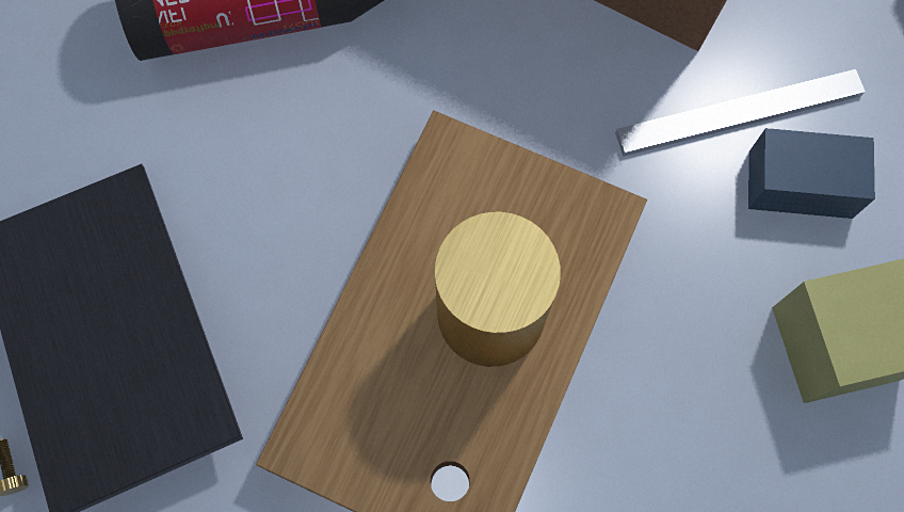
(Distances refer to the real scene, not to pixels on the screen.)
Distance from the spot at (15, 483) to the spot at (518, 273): 214 mm
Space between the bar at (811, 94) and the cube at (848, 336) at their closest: 81 mm
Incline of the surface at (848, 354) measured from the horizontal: 0°
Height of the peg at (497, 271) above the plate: 61 mm
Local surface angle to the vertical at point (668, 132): 90°
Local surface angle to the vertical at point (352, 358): 90°
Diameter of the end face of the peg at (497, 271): 43 mm
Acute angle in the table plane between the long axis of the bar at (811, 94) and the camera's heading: 75°
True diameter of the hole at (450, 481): 15 mm
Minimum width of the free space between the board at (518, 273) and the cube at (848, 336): 65 mm
